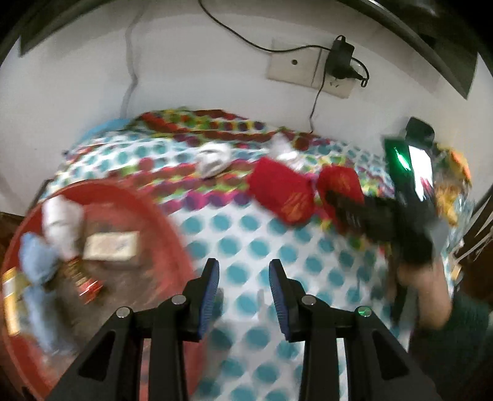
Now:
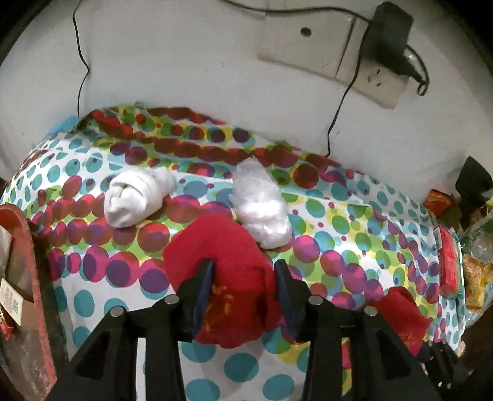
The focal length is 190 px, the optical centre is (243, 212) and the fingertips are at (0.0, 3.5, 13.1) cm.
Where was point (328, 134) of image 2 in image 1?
[310, 119]
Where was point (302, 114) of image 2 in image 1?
[294, 109]
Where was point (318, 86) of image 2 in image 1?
[302, 92]
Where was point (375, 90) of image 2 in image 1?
[335, 89]
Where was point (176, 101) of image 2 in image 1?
[211, 105]
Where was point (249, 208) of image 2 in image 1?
[281, 157]
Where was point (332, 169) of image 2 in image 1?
[316, 139]
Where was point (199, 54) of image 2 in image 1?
[230, 75]
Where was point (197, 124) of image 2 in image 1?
[229, 120]
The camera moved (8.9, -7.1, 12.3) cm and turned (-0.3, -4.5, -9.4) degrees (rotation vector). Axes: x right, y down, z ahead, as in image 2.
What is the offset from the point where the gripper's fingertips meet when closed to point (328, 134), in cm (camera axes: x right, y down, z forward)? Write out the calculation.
Same point in image 1: (310, 119)
Lens distortion: too large to triangulate
Depth by eye ≈ 20.7 cm
Right of the camera ≈ 10.8 cm
Down from the camera ≈ -9.8 cm
From the fingertips = (right, down, depth) − fingertips = (10.8, -9.8, 20.7) − (0.0, 3.5, 13.1) = (10.8, -13.3, 7.6) cm
Between the fingers? no
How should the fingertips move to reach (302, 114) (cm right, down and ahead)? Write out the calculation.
Same point in image 1: (294, 109)
Lens distortion: too large to triangulate
Depth by eye ≈ 19.6 cm
Right of the camera ≈ 7.0 cm
Down from the camera ≈ -11.6 cm
From the fingertips = (right, down, depth) − fingertips = (7.0, -11.6, 19.6) − (0.0, 3.5, 13.1) = (7.0, -15.1, 6.5) cm
Between the fingers? no
